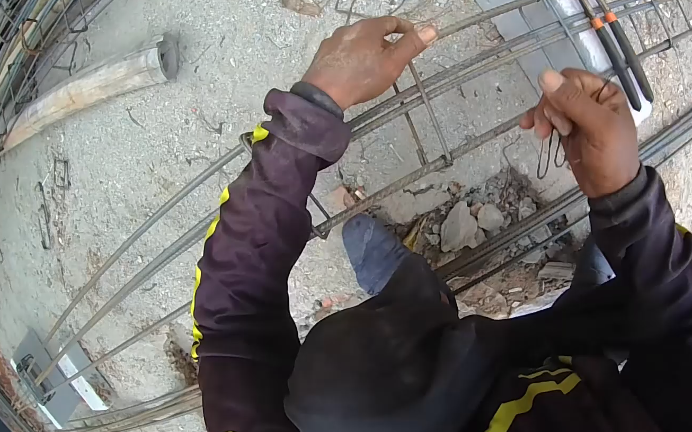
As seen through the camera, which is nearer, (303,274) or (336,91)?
(336,91)

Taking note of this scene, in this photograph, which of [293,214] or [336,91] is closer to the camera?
[336,91]

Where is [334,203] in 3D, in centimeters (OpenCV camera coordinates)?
(-2.0, -2.1, 55.8)

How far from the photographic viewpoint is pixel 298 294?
60.7 cm

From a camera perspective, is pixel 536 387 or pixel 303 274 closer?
pixel 536 387

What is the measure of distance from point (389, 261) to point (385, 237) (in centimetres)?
4.2

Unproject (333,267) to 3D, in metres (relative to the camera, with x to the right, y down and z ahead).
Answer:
(-0.024, 0.093, 0.590)

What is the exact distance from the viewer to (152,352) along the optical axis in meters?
0.661

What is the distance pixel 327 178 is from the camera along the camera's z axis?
1.825 ft

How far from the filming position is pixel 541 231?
0.597 meters

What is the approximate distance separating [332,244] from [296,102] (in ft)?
1.225

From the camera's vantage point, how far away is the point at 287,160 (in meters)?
0.244

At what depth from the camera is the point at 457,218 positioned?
0.609m

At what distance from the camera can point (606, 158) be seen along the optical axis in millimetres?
170

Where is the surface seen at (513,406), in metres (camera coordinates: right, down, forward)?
(0.120, 0.151, 0.196)

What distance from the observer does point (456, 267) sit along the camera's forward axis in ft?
1.881

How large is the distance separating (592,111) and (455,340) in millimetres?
182

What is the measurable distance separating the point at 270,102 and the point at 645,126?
2.484 ft

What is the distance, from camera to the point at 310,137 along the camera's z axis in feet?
0.775

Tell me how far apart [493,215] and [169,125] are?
0.646m

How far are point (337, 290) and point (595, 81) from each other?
0.534m
